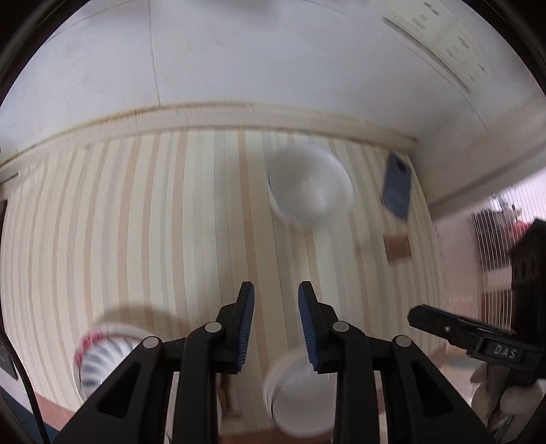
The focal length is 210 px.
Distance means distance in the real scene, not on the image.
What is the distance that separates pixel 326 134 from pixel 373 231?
20.0 centimetres

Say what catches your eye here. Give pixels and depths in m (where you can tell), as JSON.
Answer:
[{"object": "stacked white bowls", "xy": [300, 400], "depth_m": 0.225}, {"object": "striped tablecloth", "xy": [154, 222], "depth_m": 0.242}, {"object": "brown label", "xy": [398, 248], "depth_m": 0.336}, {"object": "blue phone", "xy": [396, 188], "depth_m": 0.368}, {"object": "flower-patterned bowl", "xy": [105, 357]}]

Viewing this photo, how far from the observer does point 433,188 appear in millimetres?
402

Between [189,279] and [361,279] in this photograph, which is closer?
[189,279]

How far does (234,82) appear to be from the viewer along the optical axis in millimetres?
232

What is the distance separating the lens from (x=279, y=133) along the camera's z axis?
33.2cm

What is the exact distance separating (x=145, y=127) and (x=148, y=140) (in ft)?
0.077

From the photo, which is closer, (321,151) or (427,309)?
(427,309)

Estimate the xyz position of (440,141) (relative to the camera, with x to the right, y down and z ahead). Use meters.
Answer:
(0.399, -0.220, 0.352)

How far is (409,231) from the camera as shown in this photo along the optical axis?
1.167 ft

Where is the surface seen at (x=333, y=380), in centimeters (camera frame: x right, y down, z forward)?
(8.5, 21.7, 24.3)

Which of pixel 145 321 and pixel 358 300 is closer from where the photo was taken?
pixel 145 321

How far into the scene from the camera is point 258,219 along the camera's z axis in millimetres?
281

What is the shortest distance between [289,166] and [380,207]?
19.4 cm

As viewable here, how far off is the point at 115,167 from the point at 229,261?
0.773ft

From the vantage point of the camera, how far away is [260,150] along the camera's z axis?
312mm

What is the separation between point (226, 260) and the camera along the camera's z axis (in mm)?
256

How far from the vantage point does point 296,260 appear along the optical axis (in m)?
0.280
